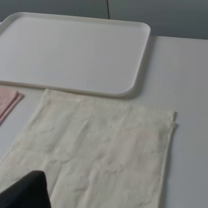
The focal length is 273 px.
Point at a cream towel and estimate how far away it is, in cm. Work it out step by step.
Pixel: (99, 153)
Opposite edges: (11, 146), (164, 170)
Apparent size = sqrt((164 - 11)**2 + (170 - 146)**2) = 155 px
True size ~ 24.9 cm
Depth = focal length * true size / apparent size = 273 * 24.9 / 155 = 43.9 cm
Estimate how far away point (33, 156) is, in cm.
43.2
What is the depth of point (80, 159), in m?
0.428
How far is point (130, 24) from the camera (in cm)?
69.8
